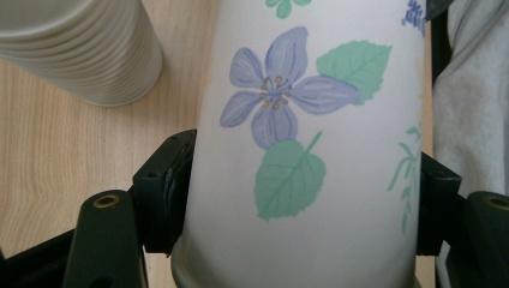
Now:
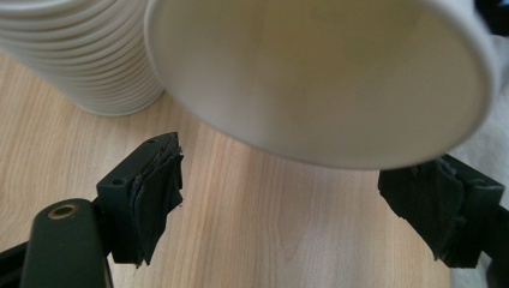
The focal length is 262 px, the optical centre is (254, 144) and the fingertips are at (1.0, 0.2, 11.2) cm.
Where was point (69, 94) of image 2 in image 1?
[73, 91]
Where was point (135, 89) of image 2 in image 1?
[133, 80]
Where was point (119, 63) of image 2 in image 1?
[116, 61]
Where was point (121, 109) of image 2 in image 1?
[124, 99]
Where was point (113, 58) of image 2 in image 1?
[110, 58]
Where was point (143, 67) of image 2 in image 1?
[139, 58]
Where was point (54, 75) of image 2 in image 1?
[60, 79]
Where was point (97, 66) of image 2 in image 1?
[97, 67]
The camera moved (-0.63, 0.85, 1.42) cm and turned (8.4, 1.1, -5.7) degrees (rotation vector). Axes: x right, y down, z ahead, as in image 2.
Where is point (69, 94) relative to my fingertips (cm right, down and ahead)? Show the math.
In image 1: (73, 91)
Lens distortion: small
With the camera's turn undone = (73, 91) rotated by (-8.4, -1.1, 5.7) degrees = (74, 112)
Parallax in y = 112 - 94 = 18 px
Pixels from centre = 112 - 144 = -32 px
Depth = (focal length × move down - pixels from centre × move ahead) / parallax = (262 × 0.85 - (-32) × 1.42) / 18 = (222.7 - (-45.44)) / 18 = 268.14 / 18 = 14.9 cm
Right of the camera ≈ -10.7 cm
Down from the camera ≈ -2.9 cm
Offset = (right, down, depth) - fingertips = (-10.7, -2.9, 14.9) - (1.0, 0.2, 11.2) = (-11.7, -3.1, 3.7) cm
Between the fingers? no
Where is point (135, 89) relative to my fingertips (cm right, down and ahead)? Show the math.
In image 1: (133, 80)
Lens distortion: small
With the camera's turn undone = (133, 80) rotated by (-8.4, -1.1, 5.7) degrees = (135, 108)
Parallax in y = 108 - 89 = 19 px
Pixels from centre = 108 - 144 = -36 px
Depth = (focal length × move down - pixels from centre × move ahead) / parallax = (262 × 0.85 - (-36) × 1.42) / 19 = (222.7 - (-51.12)) / 19 = 273.82 / 19 = 14.4 cm
Right of the camera = (x - centre x) × depth / focal length = (135 - 254) × 14.4 / 262 = -6.5 cm
Down from the camera = (y - centre y) × depth / focal length = (89 - 144) × 14.4 / 262 = -3.0 cm
Offset = (right, down, depth) - fingertips = (-6.5, -3.0, 14.4) - (1.0, 0.2, 11.2) = (-7.5, -3.2, 3.2) cm
Between the fingers? no
